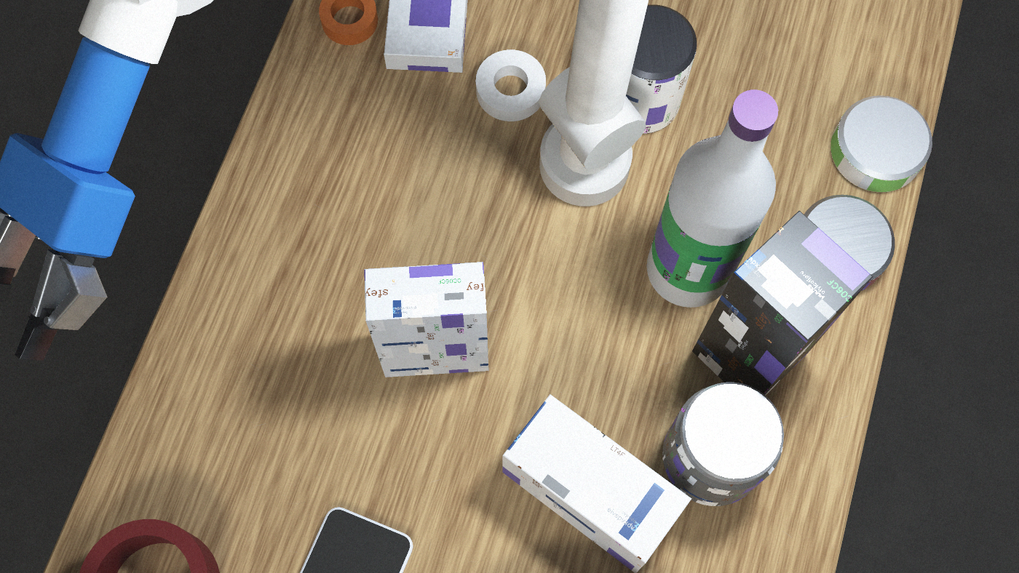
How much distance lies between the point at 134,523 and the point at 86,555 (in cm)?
7.3

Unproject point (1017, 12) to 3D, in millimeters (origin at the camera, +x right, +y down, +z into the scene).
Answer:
(829, -447, 1973)

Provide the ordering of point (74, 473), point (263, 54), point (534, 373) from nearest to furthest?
1. point (534, 373)
2. point (74, 473)
3. point (263, 54)

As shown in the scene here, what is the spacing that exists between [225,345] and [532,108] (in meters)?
0.352

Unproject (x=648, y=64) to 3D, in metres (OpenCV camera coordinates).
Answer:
(0.118, -0.189, 1.029)

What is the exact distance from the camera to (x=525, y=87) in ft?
3.754

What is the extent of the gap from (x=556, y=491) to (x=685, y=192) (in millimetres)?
252

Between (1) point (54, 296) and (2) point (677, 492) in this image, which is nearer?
(1) point (54, 296)

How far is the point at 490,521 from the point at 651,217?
31.1cm

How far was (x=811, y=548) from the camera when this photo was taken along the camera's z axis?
3.292ft

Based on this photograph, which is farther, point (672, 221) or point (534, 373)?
point (534, 373)

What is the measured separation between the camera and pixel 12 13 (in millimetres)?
1960

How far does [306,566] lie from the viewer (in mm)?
988

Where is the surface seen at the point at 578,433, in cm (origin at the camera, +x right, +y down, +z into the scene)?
(5.4, 11.7, 95.9)

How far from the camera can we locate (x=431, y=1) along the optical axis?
1142 millimetres

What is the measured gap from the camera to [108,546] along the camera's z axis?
0.953m

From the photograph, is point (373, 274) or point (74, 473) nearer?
point (373, 274)

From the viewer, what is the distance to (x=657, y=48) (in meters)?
1.034

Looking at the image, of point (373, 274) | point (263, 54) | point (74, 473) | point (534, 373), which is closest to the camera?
point (373, 274)

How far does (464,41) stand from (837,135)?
358 millimetres

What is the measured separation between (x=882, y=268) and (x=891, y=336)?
0.781 meters

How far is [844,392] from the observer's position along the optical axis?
1048mm

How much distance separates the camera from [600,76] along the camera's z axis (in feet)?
2.999
